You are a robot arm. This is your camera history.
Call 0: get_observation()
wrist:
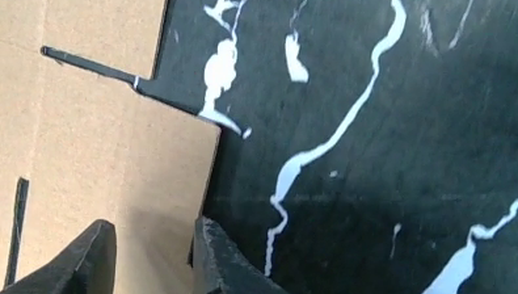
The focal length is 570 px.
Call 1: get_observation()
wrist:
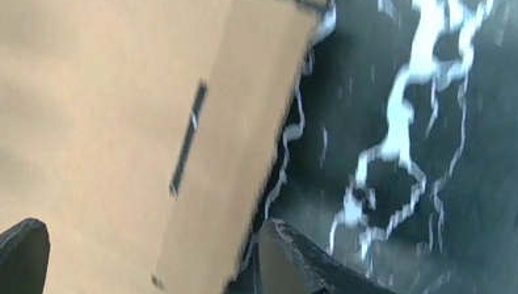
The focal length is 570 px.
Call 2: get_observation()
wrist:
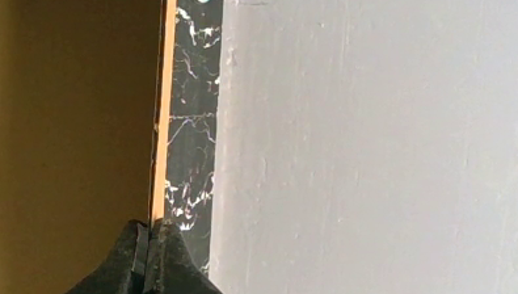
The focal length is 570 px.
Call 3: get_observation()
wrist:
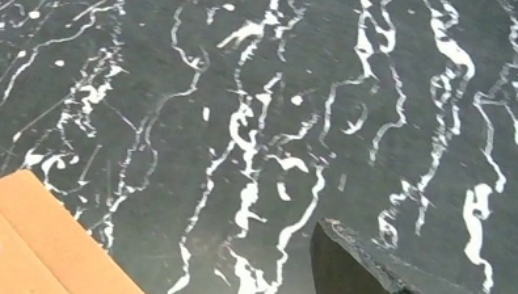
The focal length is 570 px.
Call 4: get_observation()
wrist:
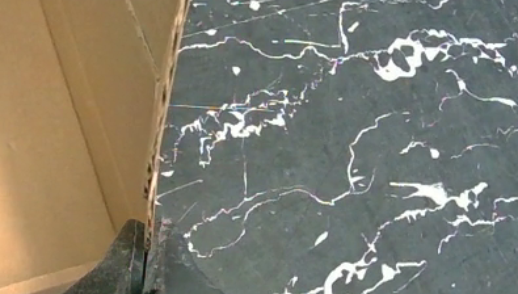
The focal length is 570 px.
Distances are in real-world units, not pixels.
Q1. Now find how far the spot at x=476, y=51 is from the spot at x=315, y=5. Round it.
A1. 11 cm or so.

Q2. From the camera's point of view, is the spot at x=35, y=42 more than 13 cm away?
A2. Yes

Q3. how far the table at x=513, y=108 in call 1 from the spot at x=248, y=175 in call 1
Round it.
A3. 9 cm

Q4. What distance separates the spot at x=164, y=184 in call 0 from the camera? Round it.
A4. Its depth is about 15 cm.

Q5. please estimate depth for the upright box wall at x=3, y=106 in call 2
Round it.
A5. I'd estimate 17 cm.

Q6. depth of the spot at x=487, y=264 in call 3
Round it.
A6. Looks like 33 cm.

